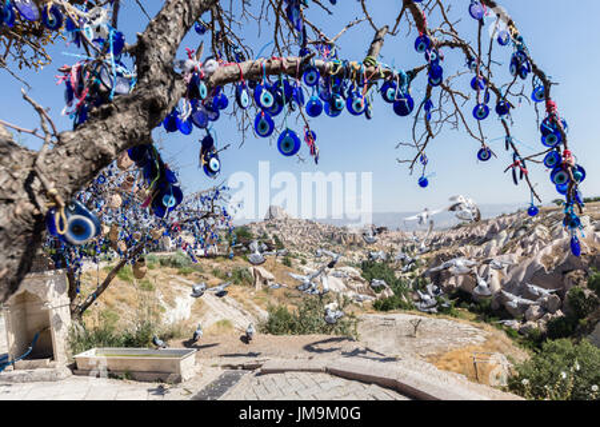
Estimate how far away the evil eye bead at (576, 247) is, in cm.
243.8
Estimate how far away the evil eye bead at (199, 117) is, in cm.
191.8
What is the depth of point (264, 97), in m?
2.064
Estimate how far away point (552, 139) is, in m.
2.400
